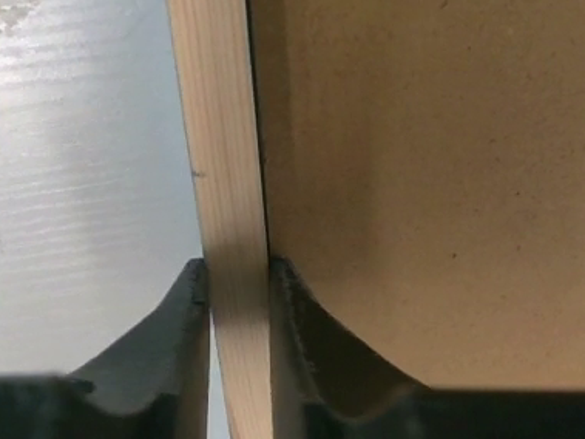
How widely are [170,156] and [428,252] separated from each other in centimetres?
7.0

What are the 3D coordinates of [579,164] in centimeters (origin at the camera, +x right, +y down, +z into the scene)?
(6.9, -1.3, 14.9)

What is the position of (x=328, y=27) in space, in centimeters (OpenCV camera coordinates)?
(0.7, -4.0, 12.5)

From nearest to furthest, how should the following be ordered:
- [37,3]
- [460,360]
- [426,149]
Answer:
[37,3], [426,149], [460,360]

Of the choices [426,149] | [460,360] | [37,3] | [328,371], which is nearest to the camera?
[328,371]

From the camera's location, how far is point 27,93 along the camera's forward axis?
0.130m

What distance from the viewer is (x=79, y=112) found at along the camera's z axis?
13.4 centimetres

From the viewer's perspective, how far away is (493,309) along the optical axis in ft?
0.559

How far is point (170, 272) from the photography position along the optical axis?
0.159 m

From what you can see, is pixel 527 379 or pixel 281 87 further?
pixel 527 379

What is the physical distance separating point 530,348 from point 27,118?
0.150 metres

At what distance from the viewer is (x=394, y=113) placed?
0.136 m

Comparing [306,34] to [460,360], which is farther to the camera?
[460,360]

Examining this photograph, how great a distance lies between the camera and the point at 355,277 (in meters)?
0.160

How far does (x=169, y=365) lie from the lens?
84mm

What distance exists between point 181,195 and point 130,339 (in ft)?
0.194

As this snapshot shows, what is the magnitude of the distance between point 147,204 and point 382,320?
71mm

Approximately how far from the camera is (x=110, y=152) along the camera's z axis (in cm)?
13.9

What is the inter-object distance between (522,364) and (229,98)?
122 mm

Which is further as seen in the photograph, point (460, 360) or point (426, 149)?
point (460, 360)

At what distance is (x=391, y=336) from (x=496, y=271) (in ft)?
0.110

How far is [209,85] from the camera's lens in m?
0.118

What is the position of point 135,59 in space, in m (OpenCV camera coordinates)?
(-0.035, -0.035, 0.129)
